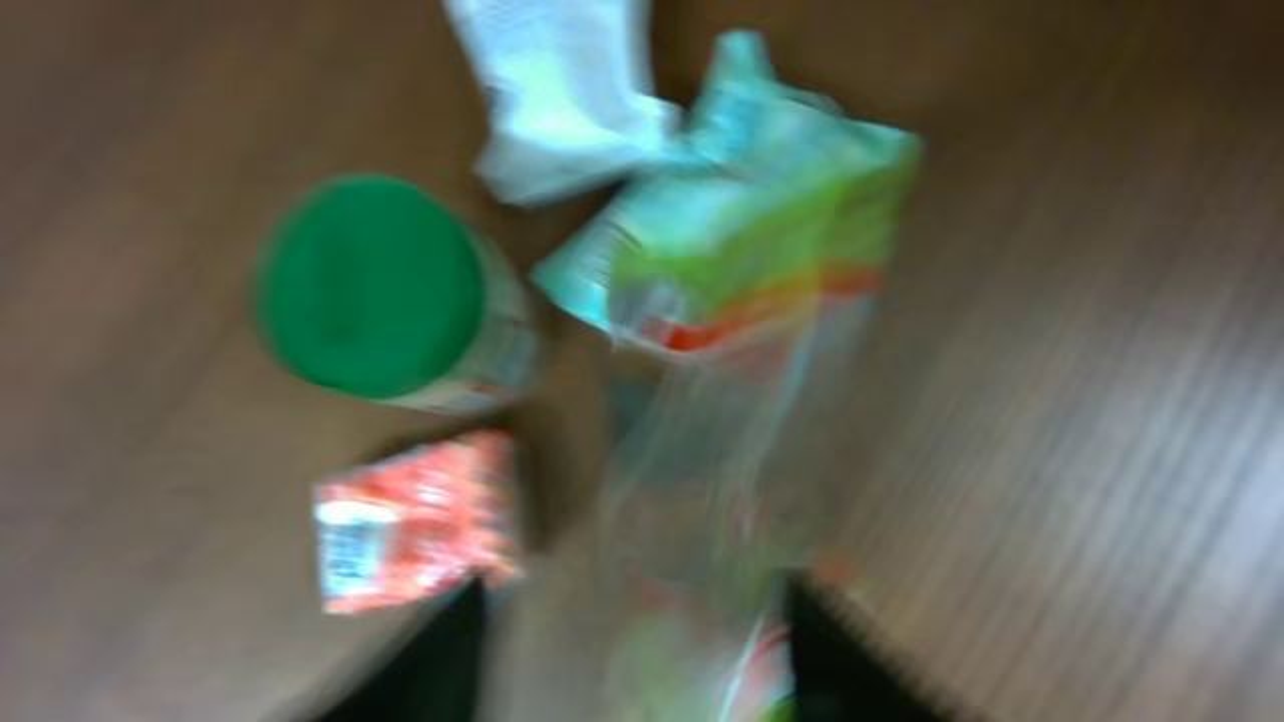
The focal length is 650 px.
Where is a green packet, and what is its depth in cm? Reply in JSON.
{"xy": [747, 231], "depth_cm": 24.4}
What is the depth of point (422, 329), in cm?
18.3
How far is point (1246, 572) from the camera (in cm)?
22.0
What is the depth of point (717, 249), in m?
0.242
